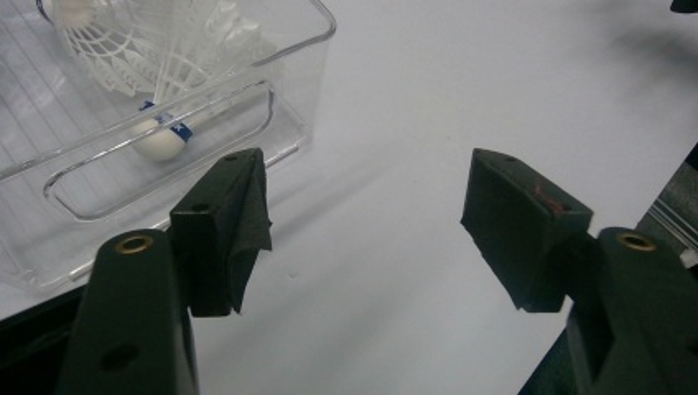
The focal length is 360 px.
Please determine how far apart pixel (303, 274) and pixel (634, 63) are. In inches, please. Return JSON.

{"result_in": 14}

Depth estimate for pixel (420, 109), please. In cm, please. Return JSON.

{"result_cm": 24}

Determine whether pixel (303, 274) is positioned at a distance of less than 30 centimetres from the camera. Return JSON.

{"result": true}

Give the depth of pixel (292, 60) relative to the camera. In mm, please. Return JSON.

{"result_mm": 141}

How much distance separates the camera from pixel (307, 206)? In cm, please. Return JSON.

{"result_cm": 19}

